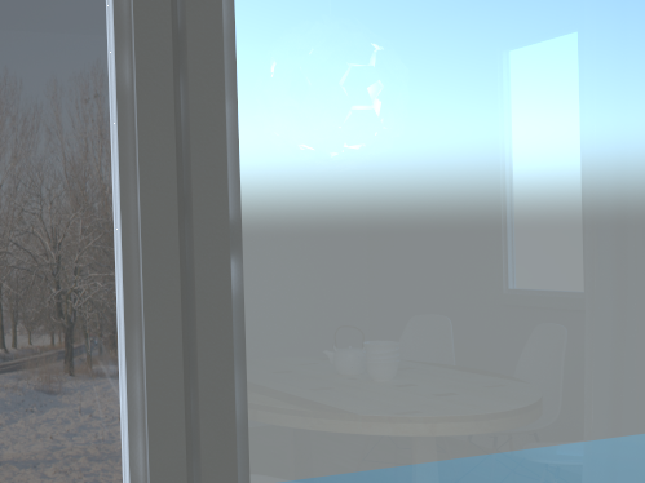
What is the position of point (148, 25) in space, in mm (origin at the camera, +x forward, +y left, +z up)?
(1933, 287, 358)

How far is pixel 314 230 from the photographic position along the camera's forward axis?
2.08m

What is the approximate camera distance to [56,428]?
1.90 metres

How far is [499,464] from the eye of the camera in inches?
87.9

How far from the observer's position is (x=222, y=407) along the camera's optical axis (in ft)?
6.48

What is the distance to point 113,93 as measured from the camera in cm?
194

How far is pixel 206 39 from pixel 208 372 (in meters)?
0.57

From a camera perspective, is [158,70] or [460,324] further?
[460,324]

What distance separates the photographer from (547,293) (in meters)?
2.28

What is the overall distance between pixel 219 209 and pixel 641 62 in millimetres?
994

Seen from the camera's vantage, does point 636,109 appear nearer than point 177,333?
No

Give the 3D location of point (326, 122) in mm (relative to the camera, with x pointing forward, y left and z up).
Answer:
(2094, -8, 217)

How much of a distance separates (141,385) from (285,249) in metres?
0.35

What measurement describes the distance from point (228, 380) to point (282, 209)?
319mm

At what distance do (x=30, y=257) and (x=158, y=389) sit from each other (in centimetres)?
30

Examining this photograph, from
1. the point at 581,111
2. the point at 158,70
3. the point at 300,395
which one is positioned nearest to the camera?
the point at 158,70

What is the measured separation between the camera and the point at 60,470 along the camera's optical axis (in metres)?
1.90

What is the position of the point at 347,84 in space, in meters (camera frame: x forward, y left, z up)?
(2.11, -0.05, 0.29)

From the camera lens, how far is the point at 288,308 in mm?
2062

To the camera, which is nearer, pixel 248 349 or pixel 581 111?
pixel 248 349

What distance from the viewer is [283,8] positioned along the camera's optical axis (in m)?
2.06

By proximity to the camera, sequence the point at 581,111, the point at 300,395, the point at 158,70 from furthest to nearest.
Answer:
the point at 581,111
the point at 300,395
the point at 158,70

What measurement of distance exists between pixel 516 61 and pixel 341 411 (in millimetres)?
772
